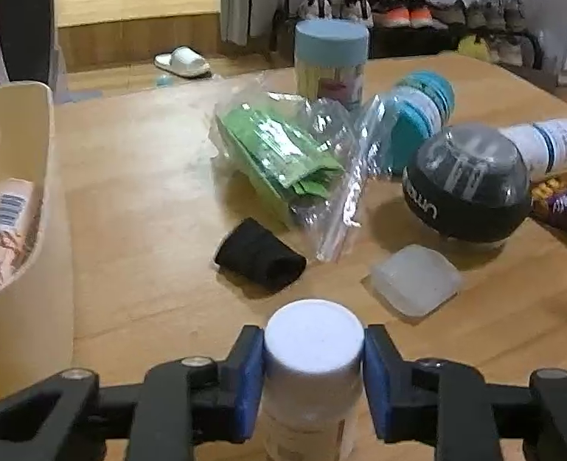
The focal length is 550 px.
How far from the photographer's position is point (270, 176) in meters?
0.293

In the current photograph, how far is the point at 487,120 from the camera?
425 mm

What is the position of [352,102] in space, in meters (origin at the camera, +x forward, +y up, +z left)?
(0.362, 0.086, -0.046)

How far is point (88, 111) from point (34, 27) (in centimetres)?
132.3

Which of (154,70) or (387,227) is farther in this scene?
(154,70)

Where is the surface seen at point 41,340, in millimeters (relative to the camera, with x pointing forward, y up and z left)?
(176, -39, 84)

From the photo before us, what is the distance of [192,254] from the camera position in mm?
279

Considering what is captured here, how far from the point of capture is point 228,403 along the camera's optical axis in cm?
11.1

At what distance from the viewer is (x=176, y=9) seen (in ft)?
6.686

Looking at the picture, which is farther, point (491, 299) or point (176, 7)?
point (176, 7)

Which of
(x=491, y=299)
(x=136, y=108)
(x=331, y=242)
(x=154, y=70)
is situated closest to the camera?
(x=491, y=299)

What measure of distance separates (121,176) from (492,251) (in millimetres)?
229

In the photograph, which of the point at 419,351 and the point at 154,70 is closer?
the point at 419,351

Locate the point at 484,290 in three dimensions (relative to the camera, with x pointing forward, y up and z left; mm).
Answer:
(260, -31, -99)

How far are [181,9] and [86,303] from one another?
203.6 cm

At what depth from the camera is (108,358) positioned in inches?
8.72

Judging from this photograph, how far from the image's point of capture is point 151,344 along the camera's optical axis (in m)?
0.229

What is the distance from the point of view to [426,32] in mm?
1955

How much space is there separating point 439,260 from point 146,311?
0.469ft

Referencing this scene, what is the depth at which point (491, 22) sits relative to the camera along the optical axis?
1922 mm

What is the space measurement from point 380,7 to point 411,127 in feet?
5.804

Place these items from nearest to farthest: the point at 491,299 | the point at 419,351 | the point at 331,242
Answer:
the point at 419,351
the point at 491,299
the point at 331,242

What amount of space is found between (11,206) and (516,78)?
48.6 cm
